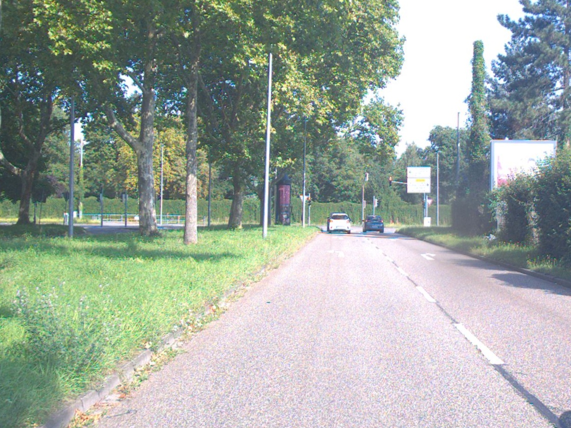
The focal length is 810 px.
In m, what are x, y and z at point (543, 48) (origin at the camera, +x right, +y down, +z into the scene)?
(15.39, -9.46, 46.91)

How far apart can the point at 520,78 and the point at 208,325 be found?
43.3 metres

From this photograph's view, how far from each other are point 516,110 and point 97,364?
1761 inches

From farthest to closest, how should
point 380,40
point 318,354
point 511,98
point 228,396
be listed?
1. point 511,98
2. point 380,40
3. point 318,354
4. point 228,396

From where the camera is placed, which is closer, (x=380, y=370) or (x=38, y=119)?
(x=380, y=370)

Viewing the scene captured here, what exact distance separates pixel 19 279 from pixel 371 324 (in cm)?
547

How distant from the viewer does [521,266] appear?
22.5m

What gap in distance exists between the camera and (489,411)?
6324 millimetres

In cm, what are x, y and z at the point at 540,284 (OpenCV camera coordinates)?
(583, 153, 1799)

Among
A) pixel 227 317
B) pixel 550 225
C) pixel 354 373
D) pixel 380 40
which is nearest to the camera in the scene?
pixel 354 373

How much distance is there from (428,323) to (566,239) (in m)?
12.0

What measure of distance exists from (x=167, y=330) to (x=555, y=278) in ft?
40.8

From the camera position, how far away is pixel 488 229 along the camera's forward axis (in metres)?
43.1

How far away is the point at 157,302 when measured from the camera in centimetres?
1013

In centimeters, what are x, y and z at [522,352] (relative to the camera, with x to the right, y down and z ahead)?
(268, 151, 894)

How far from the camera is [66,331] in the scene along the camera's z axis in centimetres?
677

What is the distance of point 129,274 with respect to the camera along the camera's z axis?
1381cm

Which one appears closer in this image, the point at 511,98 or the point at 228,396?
the point at 228,396

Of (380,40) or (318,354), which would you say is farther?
(380,40)

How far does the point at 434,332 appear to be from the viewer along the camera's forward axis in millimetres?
10374

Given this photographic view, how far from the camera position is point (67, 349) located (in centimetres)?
659

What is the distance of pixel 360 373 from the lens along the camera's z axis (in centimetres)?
780

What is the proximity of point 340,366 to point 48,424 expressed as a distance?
3265 millimetres
